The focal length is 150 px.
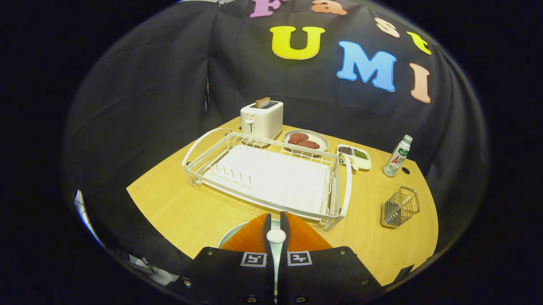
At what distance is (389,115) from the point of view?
62.0cm

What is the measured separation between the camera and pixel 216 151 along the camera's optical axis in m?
0.525

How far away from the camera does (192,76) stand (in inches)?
29.85

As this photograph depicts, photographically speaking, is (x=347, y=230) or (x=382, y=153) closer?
(x=347, y=230)

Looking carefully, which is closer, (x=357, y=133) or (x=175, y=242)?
(x=175, y=242)

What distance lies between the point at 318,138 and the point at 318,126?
0.213 metres

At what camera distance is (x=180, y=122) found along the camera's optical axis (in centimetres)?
83.5

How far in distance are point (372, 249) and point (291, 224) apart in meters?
0.284

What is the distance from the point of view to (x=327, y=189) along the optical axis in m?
0.375

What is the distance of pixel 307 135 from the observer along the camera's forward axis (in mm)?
686

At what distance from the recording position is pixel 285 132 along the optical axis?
73.4 cm

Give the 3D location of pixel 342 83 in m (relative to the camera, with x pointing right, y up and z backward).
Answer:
(0.387, 0.446, -0.653)

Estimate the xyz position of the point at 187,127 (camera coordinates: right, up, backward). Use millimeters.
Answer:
(-598, 209, -901)

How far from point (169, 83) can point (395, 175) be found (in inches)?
51.02

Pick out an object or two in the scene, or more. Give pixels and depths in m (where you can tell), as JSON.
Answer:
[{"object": "toaster", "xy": [262, 118], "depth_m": 0.512}, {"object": "small divided tray", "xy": [355, 156], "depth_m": 0.518}, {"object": "round dish", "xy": [319, 138], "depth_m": 0.649}, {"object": "plate", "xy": [231, 234]}, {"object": "wire basket", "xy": [400, 208]}, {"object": "bottle", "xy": [397, 156], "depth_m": 0.376}]

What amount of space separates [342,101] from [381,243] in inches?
30.86

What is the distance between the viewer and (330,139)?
68.2 centimetres

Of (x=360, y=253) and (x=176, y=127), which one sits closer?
(x=360, y=253)
